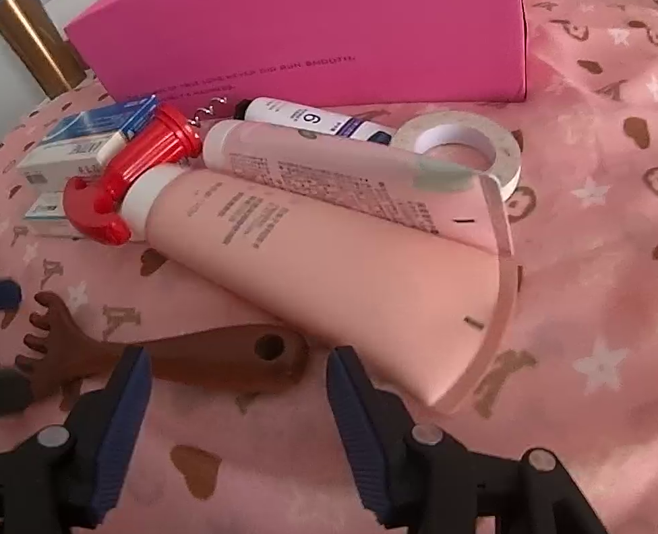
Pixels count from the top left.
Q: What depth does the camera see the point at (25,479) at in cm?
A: 5.3
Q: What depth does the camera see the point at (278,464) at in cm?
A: 11.5
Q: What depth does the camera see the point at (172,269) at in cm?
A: 18.2
